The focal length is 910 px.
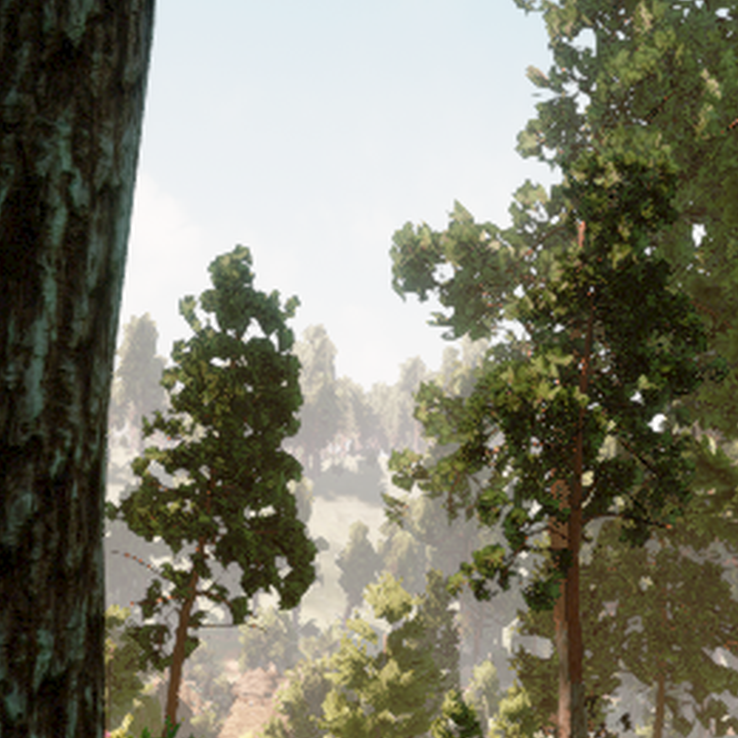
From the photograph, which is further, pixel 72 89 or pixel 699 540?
pixel 699 540

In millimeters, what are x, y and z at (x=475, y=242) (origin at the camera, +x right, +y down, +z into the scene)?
(5952, -6561, 54009)

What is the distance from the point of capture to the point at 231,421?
106ft

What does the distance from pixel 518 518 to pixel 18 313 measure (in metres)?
25.9

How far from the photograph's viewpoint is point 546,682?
54.9 metres

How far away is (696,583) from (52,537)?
2267 inches

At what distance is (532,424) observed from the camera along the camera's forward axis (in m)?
29.2

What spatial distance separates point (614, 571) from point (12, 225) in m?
57.7

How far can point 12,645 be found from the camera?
13.5 feet

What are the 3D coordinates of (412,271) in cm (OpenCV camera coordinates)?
(256, -528, 5661)

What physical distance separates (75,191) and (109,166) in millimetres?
268

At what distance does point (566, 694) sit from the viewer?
4901 cm

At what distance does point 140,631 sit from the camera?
34.3m

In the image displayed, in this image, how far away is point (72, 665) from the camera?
14.2 feet

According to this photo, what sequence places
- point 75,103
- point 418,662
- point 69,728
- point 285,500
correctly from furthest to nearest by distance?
point 418,662, point 285,500, point 75,103, point 69,728

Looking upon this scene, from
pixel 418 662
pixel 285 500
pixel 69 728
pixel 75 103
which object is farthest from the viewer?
pixel 418 662

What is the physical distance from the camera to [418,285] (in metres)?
58.1

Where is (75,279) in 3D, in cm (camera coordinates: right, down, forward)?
(-145, -40, 460)

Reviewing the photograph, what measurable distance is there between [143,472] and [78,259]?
28.7 meters

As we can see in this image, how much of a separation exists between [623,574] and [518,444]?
32.6 m

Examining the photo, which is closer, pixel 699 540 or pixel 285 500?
pixel 285 500

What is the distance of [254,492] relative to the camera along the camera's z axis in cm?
3249

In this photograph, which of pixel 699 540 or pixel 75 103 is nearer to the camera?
pixel 75 103
